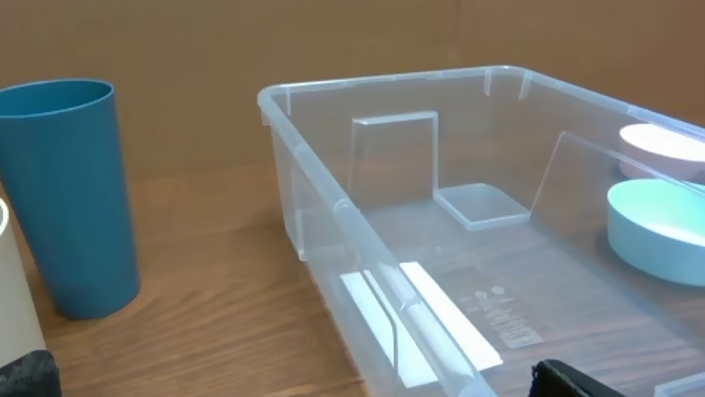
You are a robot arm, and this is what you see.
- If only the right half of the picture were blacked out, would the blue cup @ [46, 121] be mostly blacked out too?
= no
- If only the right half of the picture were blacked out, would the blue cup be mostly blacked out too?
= no
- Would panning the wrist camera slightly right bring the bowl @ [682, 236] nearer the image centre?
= yes
